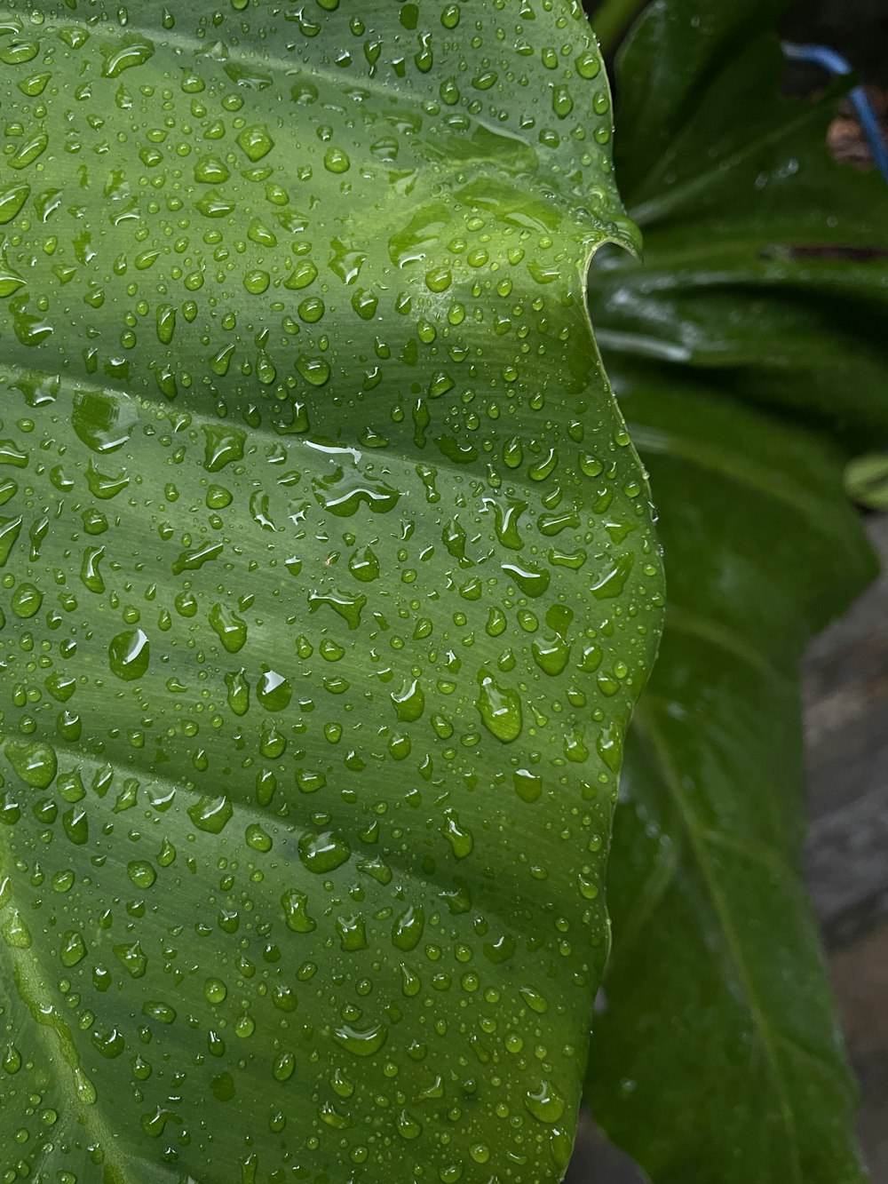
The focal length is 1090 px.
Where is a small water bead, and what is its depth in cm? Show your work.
Position in the image: (499, 708)
Edge pixels: (482, 668), (513, 739)
Size in the image = √((513 - 482)² + (739 - 668)²) = 77 px
Actual size ≈ 1.1 cm
Distance = focal length · actual size / size in the image = 1090 · 1.1 / 77 = 15.6 cm
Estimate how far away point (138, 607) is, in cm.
15.4
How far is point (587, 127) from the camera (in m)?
0.16
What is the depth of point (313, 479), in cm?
15.9
